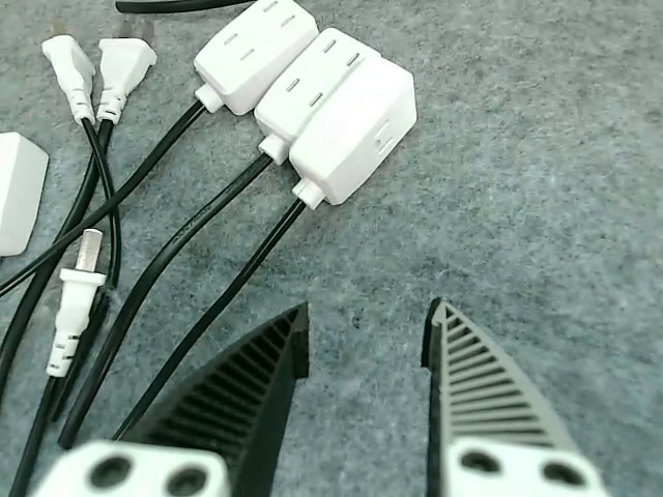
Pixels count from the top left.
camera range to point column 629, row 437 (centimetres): 13.9
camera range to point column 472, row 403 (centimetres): 8.9
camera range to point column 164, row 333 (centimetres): 16.9
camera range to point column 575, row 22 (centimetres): 19.4
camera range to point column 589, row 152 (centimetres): 17.3
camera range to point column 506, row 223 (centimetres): 16.8
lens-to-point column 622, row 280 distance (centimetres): 15.6
